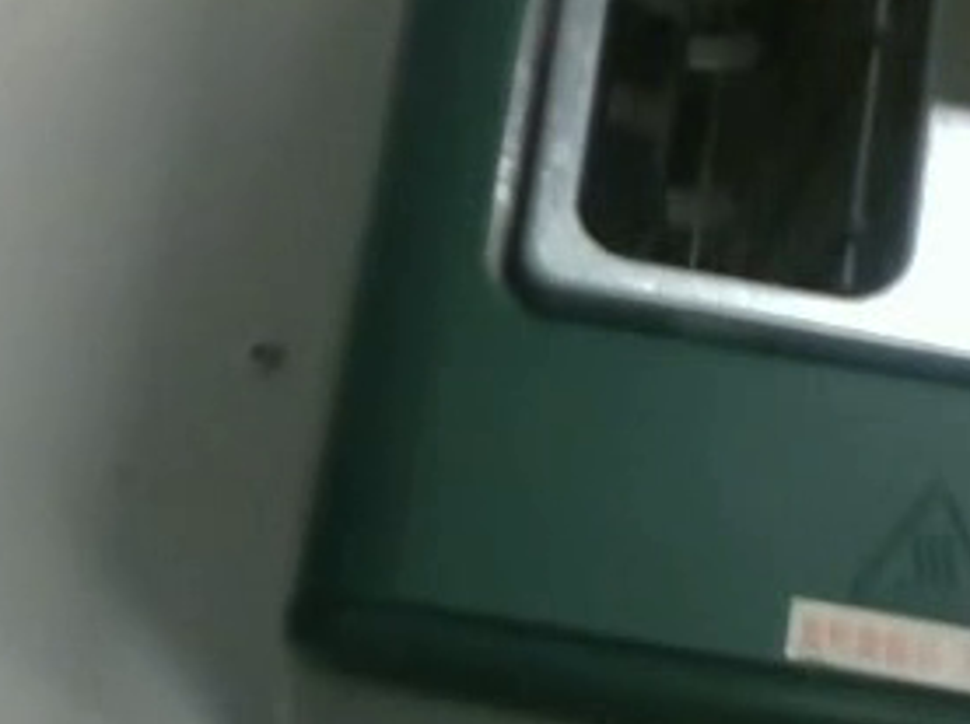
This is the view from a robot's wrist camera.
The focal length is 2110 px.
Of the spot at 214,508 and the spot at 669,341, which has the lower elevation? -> The spot at 214,508
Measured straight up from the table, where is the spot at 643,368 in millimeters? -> 159 mm
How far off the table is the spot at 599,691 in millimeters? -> 156 mm
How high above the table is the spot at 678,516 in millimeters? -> 159 mm
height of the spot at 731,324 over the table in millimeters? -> 160 mm
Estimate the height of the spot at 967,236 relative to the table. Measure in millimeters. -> 159 mm
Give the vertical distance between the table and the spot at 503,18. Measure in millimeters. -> 158 mm
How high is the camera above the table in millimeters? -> 360 mm
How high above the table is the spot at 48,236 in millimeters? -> 0 mm
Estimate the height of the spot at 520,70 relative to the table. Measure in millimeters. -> 158 mm
